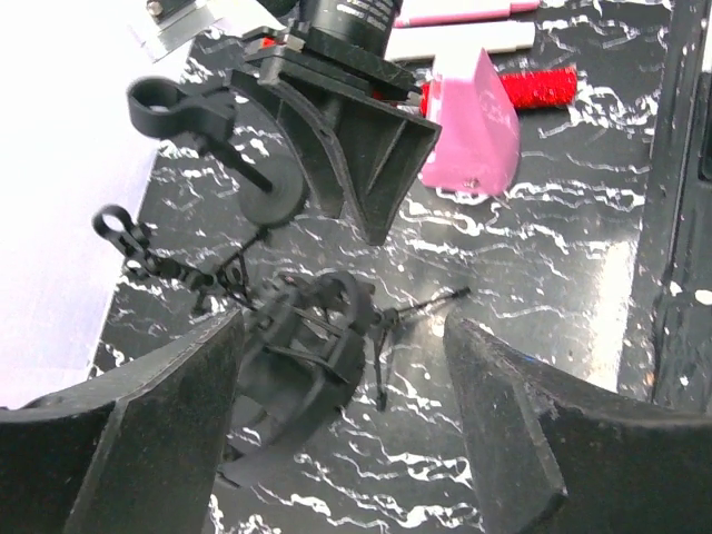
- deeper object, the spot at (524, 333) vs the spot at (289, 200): The spot at (289, 200).
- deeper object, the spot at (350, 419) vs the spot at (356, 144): The spot at (350, 419).
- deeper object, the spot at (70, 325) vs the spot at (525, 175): The spot at (70, 325).
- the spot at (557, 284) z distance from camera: 49.9 cm.
